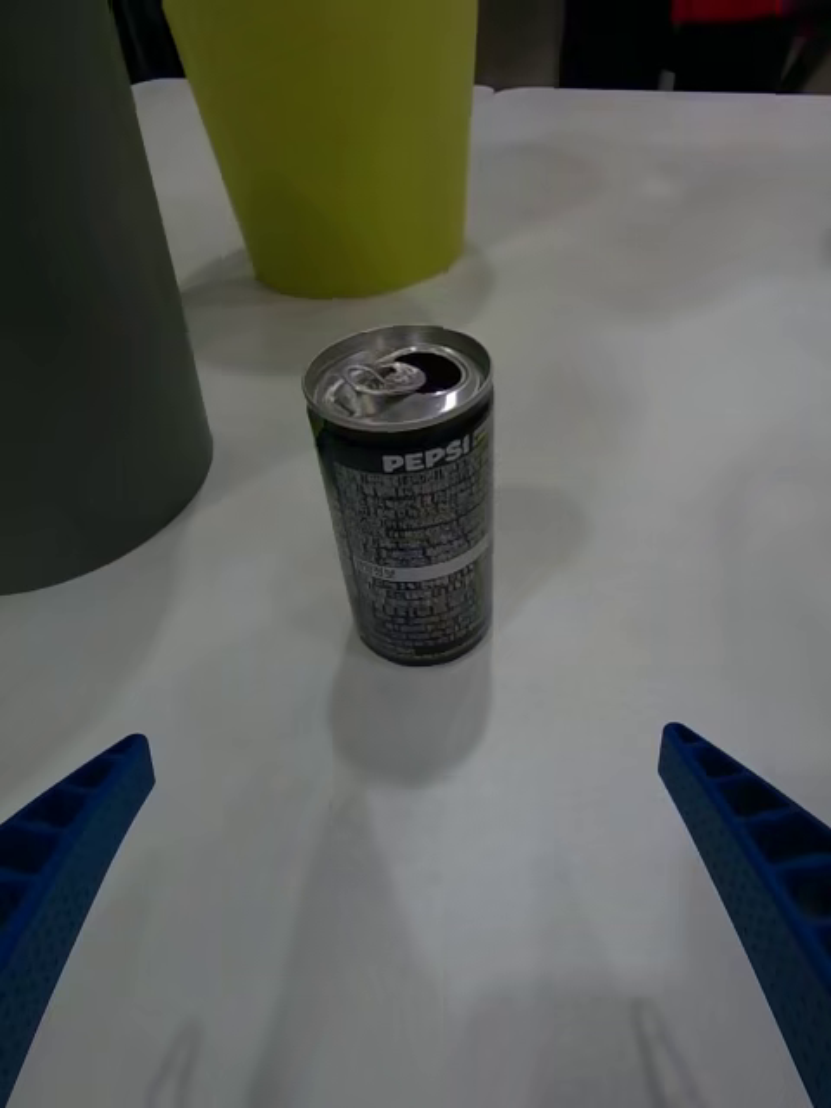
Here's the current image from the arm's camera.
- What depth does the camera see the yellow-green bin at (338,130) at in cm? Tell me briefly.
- Close to 37.5 cm.
